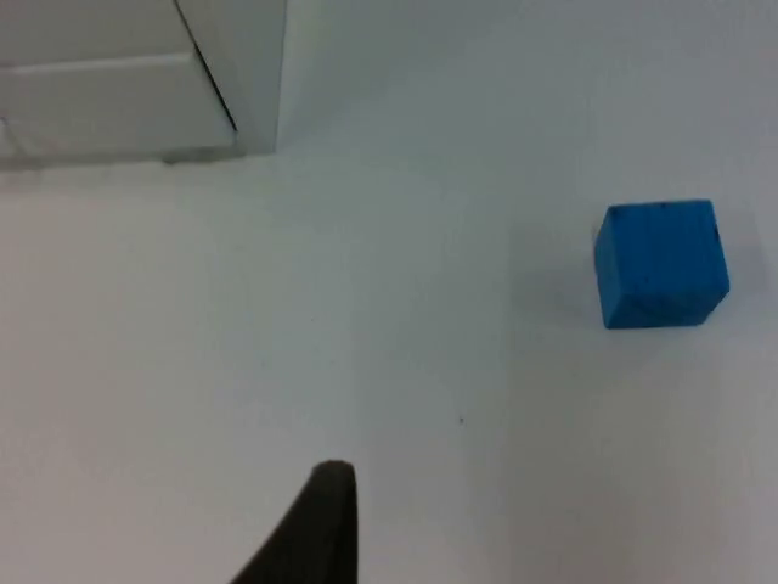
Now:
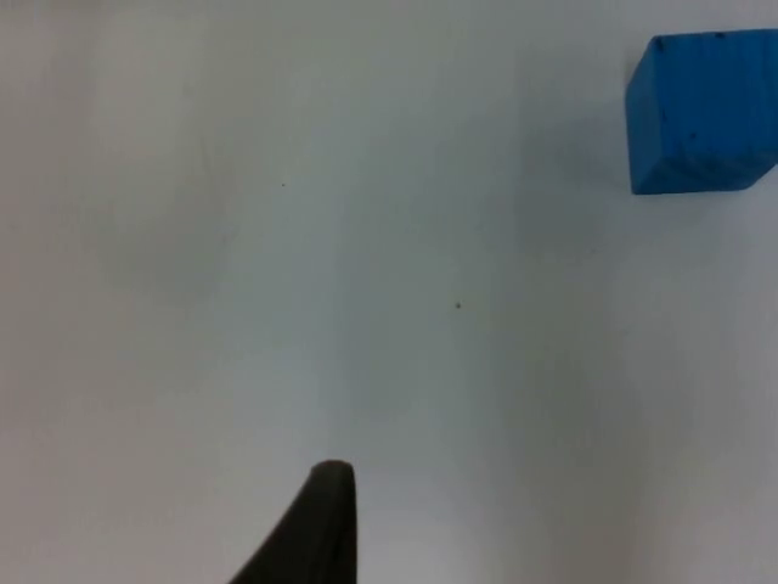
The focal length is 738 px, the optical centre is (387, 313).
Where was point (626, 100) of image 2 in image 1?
[595, 255]
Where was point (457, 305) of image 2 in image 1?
[461, 422]
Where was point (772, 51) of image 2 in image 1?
[705, 215]
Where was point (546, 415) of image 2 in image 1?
[541, 518]
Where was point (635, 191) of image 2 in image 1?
[607, 326]
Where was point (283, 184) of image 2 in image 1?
[314, 322]
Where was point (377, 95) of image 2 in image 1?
[392, 252]
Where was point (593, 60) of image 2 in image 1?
[567, 224]
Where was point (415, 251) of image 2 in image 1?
[424, 376]
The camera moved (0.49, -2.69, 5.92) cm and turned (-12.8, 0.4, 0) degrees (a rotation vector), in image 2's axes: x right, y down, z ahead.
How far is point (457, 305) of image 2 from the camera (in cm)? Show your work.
Match in image 1: (461, 422)
Lens distortion: small
Corrected for the turn = (461, 422) rotated by (12.8, -0.4, 0) degrees = (455, 256)
Shift in y = 256 - 305 = -49 px
Pixels from centre = 256 - 313 = -57 px
Depth = (focal length * move down - pixels from centre * move ahead) / shift = (738 * (-2.69) - (-57) * 5.92) / (-49) = (-1985.22 - (-337.44)) / (-49) = -1647.78 / (-49) = 33.6 cm
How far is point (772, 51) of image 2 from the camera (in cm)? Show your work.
Match in image 1: (705, 215)
Lens distortion: small
Corrected for the turn = (705, 215) rotated by (12.8, -0.4, 0) degrees = (717, 40)
Shift in x = 717 - 772 = -55 px
Pixels from centre = 717 - 387 = 330 px
Depth = (focal length * move right - pixels from centre * move ahead) / shift = (738 * 0.49 - 330 * 5.92) / (-55) = (361.62 - 1953.6) / (-55) = -1591.98 / (-55) = 28.9 cm
